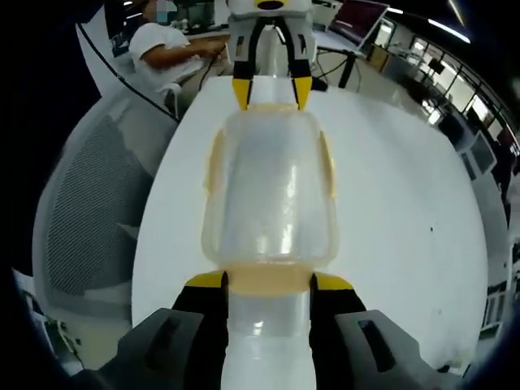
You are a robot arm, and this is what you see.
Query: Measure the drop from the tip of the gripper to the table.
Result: 97 millimeters
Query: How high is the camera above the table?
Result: 235 millimeters
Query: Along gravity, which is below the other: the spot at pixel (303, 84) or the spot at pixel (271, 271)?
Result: the spot at pixel (271, 271)
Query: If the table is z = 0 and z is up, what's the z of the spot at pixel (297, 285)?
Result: 108 millimeters
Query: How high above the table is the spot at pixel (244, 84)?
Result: 144 millimeters
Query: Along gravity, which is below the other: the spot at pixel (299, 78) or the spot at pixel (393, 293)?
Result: the spot at pixel (393, 293)
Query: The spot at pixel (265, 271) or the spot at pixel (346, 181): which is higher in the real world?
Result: the spot at pixel (265, 271)
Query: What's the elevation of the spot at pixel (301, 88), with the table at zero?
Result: 144 millimeters
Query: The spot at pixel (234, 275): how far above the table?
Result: 106 millimeters
